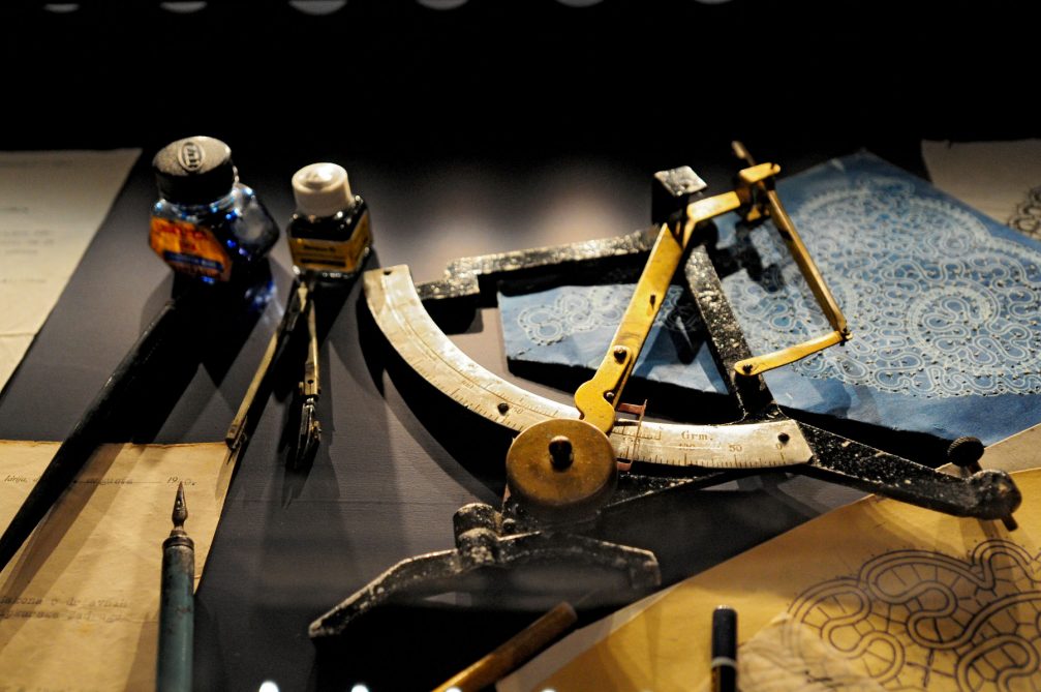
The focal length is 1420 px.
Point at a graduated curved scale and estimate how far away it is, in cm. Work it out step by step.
Pixel: (539, 409)
Edge pixels: (369, 308), (803, 461)
Apparent size = sqrt((803 - 369)**2 + (461 - 308)**2) = 460 px
Actual size ~ 18.0 cm
Distance from the camera = focal length * actual size / apparent size = 1420 * 18.0 / 460 = 55.6 cm
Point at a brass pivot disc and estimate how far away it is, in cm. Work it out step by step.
Pixel: (561, 469)
Edge pixels: (506, 468), (617, 470)
Apparent size = sqrt((617 - 506)**2 + (470 - 468)**2) = 111 px
Actual size ~ 3.9 cm
Distance from the camera = focal length * actual size / apparent size = 1420 * 3.9 / 111 = 49.9 cm
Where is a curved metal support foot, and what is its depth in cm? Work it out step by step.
Pixel: (486, 553)
Edge pixels: (308, 629), (648, 550)
Apparent size = sqrt((648 - 308)**2 + (629 - 550)**2) = 349 px
Actual size ~ 12.4 cm
Distance from the camera = focal length * actual size / apparent size = 1420 * 12.4 / 349 = 50.5 cm
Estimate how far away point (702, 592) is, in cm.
51.3
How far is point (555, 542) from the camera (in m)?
0.51
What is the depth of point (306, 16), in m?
0.72
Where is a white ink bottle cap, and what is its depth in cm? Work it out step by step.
Pixel: (322, 189)
Edge pixels: (293, 186), (353, 197)
Apparent size = sqrt((353 - 293)**2 + (197 - 186)**2) = 61 px
Actual size ~ 2.6 cm
Distance from the camera = focal length * actual size / apparent size = 1420 * 2.6 / 61 = 60.5 cm
